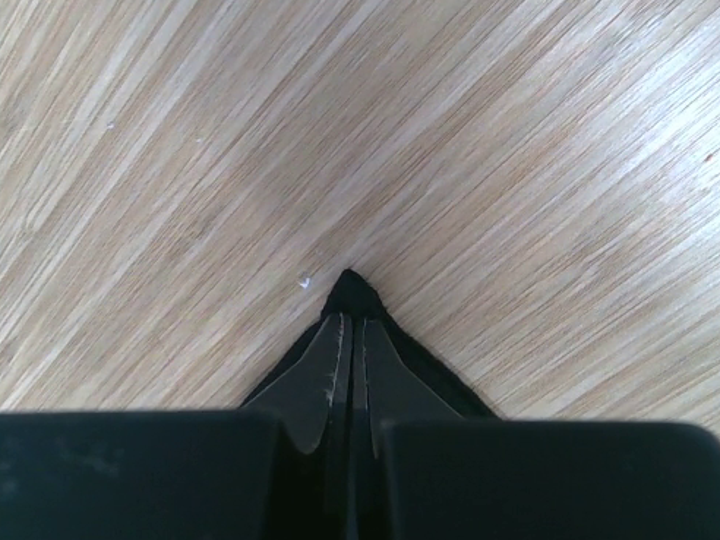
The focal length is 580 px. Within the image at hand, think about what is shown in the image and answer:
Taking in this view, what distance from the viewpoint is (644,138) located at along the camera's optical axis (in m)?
0.121

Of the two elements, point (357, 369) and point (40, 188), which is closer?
point (357, 369)

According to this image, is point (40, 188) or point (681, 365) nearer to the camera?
point (681, 365)

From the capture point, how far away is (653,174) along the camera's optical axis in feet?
0.405

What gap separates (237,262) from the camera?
0.157m

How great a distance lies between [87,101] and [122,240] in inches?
1.53

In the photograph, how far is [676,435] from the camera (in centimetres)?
3.4

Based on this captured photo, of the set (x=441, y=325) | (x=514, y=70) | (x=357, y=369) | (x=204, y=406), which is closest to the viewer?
(x=357, y=369)

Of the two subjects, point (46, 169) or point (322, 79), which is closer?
point (322, 79)

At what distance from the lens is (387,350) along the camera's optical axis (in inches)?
4.46

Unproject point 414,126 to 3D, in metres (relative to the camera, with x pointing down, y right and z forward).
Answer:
(-0.033, 0.013, 0.133)

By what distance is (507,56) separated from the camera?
0.123 metres

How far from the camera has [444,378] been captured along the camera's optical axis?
0.150 meters

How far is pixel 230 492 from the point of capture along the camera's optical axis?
0.033 metres

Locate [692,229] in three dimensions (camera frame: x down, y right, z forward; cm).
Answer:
(-0.9, 7.3, 12.5)

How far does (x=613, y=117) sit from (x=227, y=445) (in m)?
0.116

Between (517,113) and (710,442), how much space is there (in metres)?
0.103

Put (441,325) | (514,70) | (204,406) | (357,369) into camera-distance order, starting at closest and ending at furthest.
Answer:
(357,369) → (514,70) → (441,325) → (204,406)

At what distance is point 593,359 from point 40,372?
17.1cm

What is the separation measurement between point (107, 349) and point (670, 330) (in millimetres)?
158

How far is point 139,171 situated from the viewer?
6.11 inches

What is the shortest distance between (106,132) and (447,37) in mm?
94

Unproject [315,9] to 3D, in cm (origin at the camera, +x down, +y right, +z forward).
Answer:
(-6.0, -1.0, 13.0)
